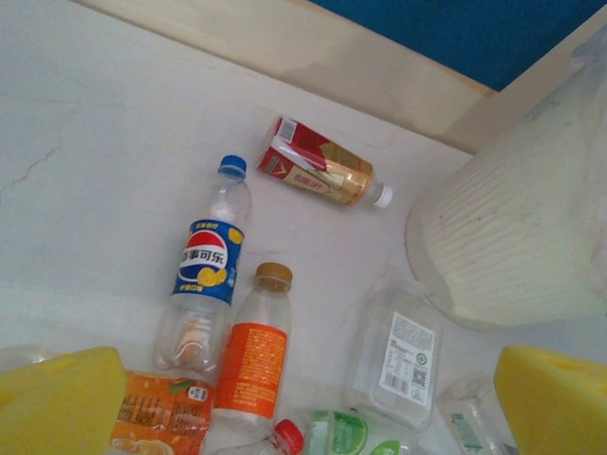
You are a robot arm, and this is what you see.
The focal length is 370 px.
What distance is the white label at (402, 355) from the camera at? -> 15.7 in.
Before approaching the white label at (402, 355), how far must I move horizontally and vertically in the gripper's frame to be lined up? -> 4.0 in to the right, then 8.9 in down.
